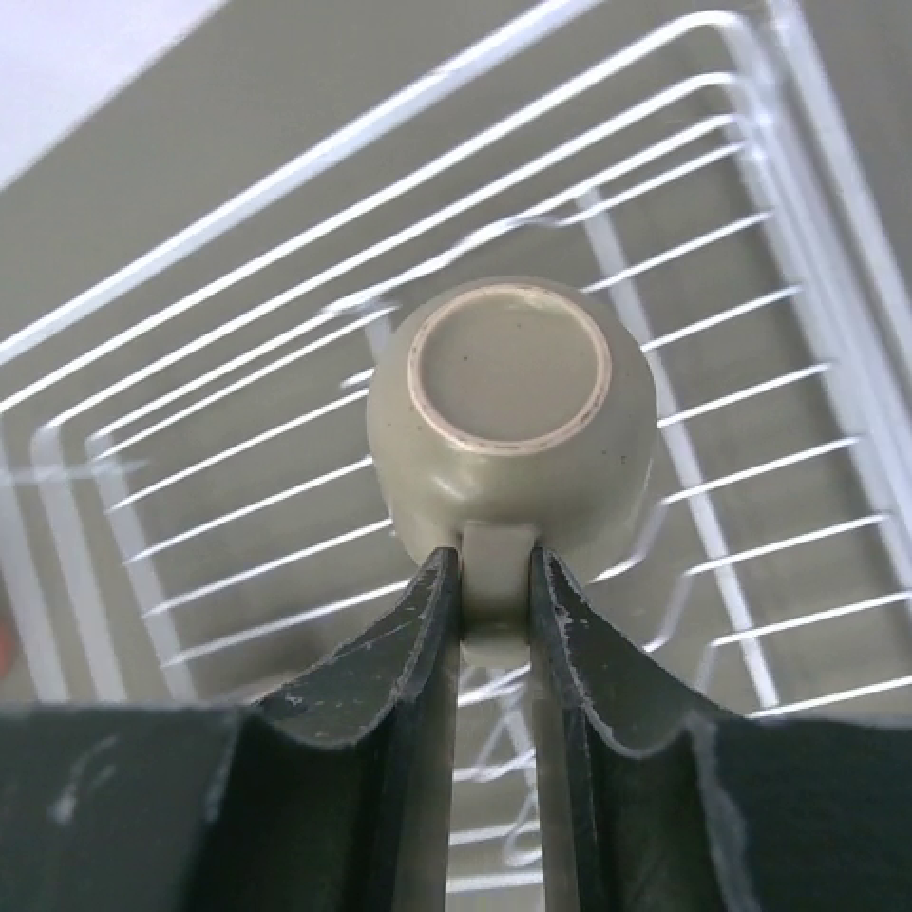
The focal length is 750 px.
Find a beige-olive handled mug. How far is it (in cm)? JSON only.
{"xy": [510, 390], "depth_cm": 14.3}
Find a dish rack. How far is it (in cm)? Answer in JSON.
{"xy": [160, 475], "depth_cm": 42.5}
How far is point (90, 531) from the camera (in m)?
0.45
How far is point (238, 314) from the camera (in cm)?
39.9
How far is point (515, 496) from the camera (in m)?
0.14
